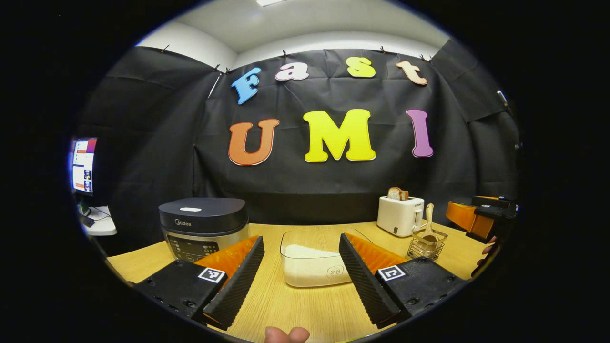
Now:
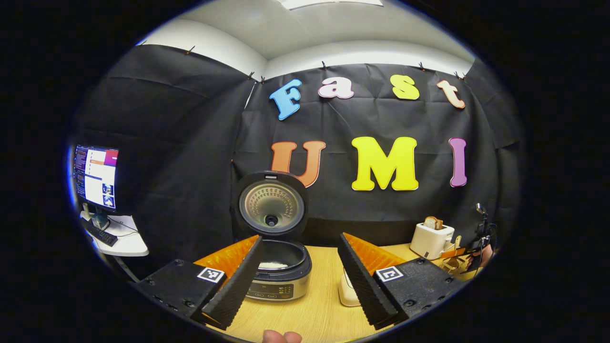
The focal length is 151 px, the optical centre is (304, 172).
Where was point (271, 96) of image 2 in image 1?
[233, 84]
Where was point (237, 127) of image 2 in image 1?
[201, 114]
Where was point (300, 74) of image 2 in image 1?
[262, 63]
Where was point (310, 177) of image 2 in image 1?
[263, 153]
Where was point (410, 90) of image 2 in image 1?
[365, 69]
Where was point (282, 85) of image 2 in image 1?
[244, 74]
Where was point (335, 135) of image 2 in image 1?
[289, 112]
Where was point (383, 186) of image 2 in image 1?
[337, 157]
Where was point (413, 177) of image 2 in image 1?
[368, 147]
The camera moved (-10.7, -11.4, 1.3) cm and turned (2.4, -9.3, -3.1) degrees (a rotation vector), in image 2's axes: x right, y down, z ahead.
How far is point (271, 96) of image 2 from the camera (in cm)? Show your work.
Same point in image 1: (233, 84)
Lens distortion: too large to triangulate
Depth ≈ 97.1 cm
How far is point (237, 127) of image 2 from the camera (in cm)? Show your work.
Same point in image 1: (201, 114)
Lens distortion: too large to triangulate
Depth ≈ 94.7 cm
